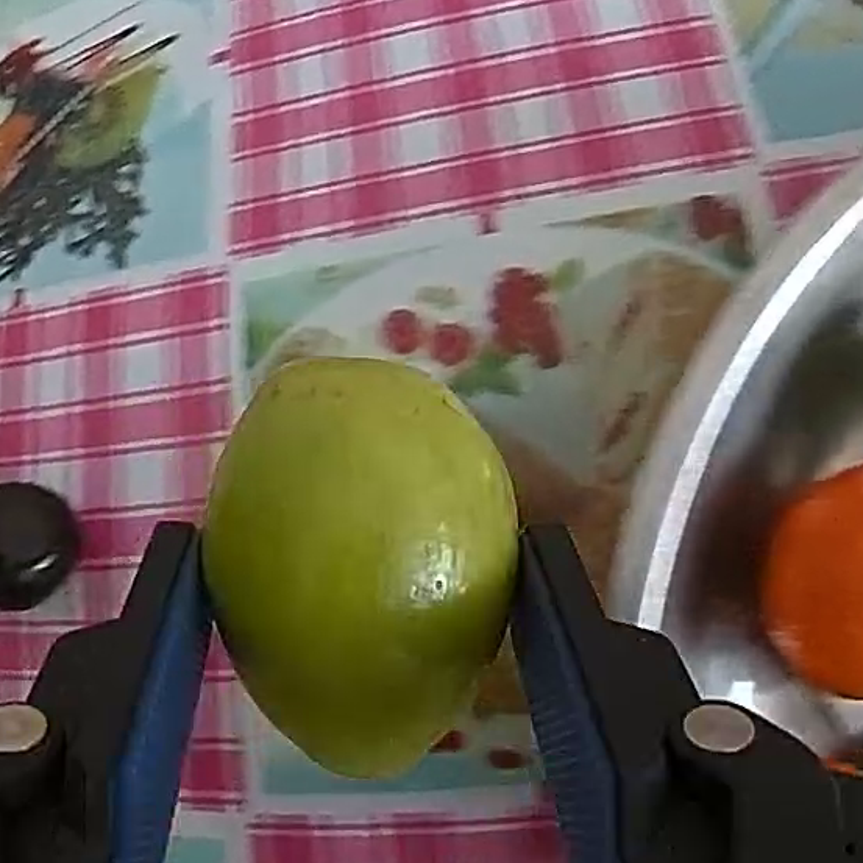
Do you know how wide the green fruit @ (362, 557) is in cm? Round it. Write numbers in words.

Four centimetres

